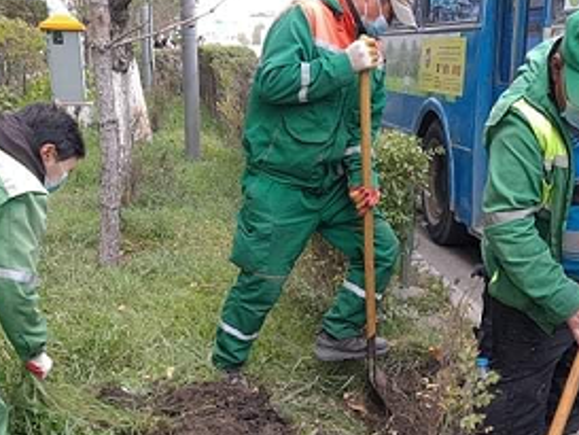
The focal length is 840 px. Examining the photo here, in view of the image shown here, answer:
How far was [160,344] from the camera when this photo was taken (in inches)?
155

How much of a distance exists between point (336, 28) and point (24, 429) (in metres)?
1.90

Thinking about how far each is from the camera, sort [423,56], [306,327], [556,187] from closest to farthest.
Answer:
[556,187] → [306,327] → [423,56]

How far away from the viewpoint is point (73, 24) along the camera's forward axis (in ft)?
26.5

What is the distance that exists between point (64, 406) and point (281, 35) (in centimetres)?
158

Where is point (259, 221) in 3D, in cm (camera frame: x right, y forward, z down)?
(-11, 343, 2)

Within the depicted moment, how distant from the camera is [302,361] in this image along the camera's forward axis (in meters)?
3.89

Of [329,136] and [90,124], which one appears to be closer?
[329,136]

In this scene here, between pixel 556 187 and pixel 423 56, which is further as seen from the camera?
pixel 423 56

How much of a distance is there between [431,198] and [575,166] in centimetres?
486

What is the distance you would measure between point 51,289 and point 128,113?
2.95 meters

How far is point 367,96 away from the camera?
343 centimetres

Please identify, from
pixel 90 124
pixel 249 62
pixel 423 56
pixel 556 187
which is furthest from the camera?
pixel 249 62

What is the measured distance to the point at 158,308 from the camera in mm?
4491

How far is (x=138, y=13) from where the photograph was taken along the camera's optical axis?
614 inches

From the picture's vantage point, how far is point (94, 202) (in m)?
7.17

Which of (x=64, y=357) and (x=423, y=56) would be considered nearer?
(x=64, y=357)

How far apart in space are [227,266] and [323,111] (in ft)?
7.01

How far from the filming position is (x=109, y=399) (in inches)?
129

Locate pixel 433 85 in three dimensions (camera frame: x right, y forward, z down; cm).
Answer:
(114, 663, -104)

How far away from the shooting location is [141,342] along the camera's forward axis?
392 cm

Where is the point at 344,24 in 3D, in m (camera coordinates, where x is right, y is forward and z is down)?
(0.23, 3.47, -0.79)

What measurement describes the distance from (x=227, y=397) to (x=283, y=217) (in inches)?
29.4
